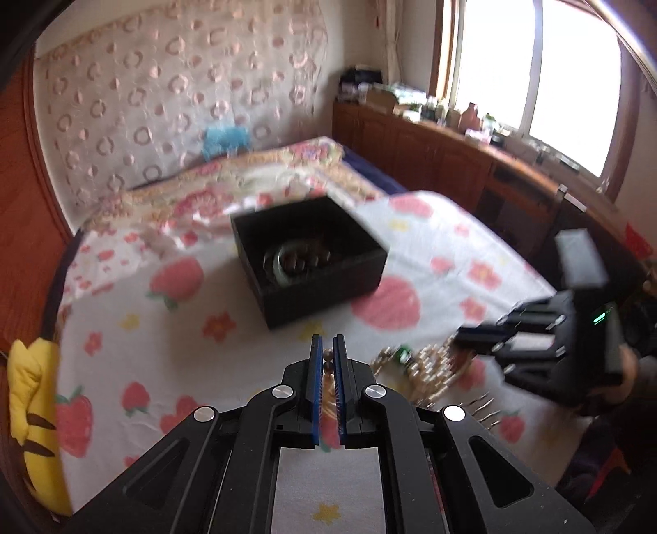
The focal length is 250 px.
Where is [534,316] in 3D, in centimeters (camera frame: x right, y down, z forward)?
(20.3, 3.7, 18.5)

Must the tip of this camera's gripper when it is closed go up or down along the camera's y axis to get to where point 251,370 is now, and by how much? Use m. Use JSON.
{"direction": "down", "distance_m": 0.046}

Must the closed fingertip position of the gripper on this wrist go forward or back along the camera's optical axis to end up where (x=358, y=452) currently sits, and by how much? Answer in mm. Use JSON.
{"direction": "forward", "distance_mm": 31}

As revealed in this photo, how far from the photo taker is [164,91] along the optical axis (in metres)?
1.126

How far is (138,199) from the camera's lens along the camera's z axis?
94.4cm

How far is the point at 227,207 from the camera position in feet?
2.894

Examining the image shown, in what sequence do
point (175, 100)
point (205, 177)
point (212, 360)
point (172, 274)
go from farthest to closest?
point (175, 100)
point (205, 177)
point (172, 274)
point (212, 360)

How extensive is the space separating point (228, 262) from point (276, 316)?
0.397 feet

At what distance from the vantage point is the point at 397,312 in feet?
0.845

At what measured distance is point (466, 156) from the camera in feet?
3.704

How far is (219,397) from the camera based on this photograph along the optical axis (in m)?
0.186

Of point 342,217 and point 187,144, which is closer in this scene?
point 342,217

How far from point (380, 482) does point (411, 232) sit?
326mm

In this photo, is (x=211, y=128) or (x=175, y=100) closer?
(x=175, y=100)

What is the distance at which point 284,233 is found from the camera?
1.027 ft

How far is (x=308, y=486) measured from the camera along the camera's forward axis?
140 millimetres

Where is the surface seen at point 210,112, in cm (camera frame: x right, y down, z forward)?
(-90.3, -127.9, 147.3)

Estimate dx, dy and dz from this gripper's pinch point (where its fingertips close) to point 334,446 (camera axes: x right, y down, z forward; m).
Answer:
(0.006, 0.094, 0.034)

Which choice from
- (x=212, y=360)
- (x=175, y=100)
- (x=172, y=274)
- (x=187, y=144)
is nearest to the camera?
(x=212, y=360)

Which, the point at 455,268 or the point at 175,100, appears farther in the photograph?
the point at 175,100

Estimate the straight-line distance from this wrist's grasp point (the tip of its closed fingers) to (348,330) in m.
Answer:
0.114

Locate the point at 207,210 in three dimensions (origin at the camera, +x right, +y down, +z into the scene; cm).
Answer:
(-47.6, -26.9, 88.9)

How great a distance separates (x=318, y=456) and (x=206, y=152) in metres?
2.050

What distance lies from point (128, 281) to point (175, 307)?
0.359 feet

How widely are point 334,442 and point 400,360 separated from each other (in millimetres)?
95

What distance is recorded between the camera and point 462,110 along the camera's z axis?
1.256m

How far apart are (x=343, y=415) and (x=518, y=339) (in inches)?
10.76
